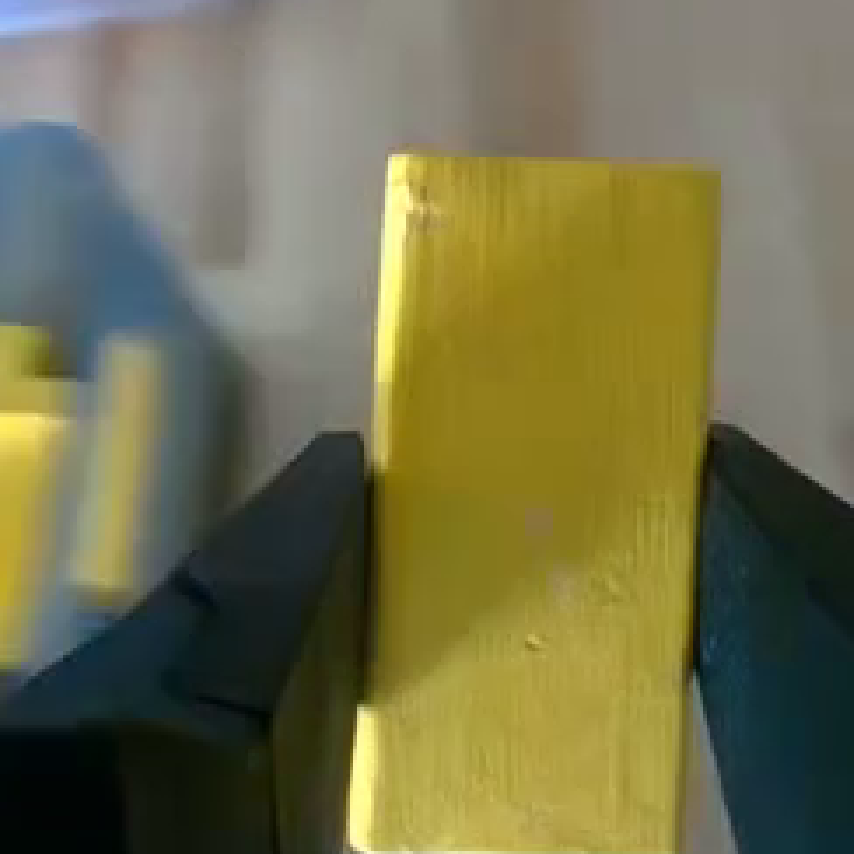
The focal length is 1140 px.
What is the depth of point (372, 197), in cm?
29.1
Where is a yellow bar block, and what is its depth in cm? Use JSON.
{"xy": [106, 558], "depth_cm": 20.0}
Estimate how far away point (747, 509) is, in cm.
8.7
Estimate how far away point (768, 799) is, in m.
0.08
